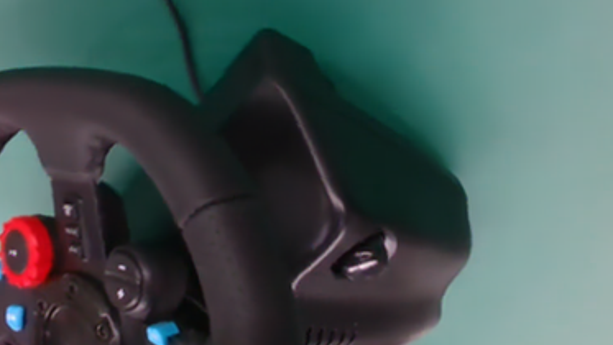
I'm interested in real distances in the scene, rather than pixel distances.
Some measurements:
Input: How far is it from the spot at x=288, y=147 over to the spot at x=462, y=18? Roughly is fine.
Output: 6 inches
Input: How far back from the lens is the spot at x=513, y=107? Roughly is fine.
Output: 17 inches
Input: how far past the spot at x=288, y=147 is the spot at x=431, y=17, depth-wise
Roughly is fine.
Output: 3 inches
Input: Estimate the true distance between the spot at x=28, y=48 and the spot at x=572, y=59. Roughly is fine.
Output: 13 inches
